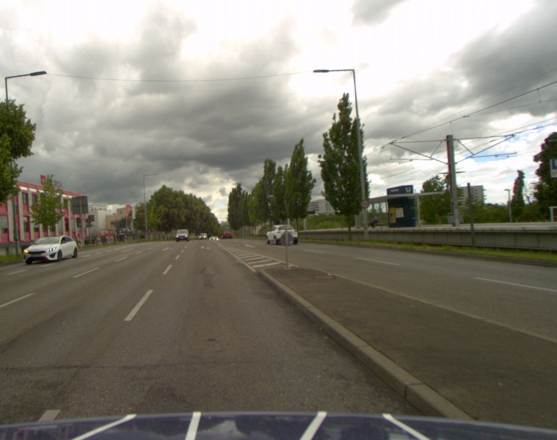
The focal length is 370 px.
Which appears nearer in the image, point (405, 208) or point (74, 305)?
point (74, 305)

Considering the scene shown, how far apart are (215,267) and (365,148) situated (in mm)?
17657

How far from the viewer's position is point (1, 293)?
28.5 ft

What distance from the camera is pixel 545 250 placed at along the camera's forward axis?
2027cm

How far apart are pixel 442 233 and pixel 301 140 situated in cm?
1650

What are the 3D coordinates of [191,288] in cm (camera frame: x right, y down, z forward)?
(-233, 182, 948)

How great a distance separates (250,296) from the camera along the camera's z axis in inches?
338

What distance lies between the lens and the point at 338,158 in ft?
89.9

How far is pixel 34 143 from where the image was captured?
16.2m

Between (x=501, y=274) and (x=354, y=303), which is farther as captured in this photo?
(x=501, y=274)

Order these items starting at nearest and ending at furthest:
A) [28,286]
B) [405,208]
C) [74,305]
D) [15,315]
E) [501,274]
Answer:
[15,315], [74,305], [28,286], [501,274], [405,208]

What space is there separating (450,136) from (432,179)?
2305 cm

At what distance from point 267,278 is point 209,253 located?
1208cm

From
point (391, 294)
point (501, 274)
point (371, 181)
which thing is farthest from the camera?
point (371, 181)

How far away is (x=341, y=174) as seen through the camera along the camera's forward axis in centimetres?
2714

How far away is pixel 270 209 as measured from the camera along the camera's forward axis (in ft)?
156

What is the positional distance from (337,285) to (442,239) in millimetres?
20266

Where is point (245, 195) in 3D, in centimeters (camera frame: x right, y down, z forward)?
(-684, -452, 7051)

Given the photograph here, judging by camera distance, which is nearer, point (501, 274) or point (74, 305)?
point (74, 305)

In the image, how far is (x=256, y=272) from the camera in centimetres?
1268

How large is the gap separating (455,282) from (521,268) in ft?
12.3

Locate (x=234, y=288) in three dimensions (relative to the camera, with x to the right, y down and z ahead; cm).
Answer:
(-121, 180, 964)

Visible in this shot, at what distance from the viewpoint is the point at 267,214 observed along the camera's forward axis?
158ft
